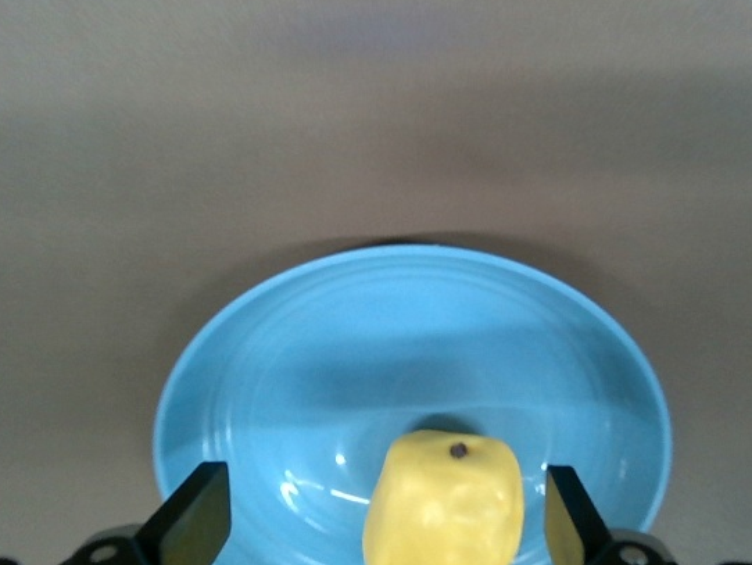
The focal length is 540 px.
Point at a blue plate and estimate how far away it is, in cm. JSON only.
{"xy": [361, 347], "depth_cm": 20.3}
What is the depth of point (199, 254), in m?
0.193
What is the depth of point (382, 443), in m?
0.222
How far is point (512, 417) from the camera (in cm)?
21.8
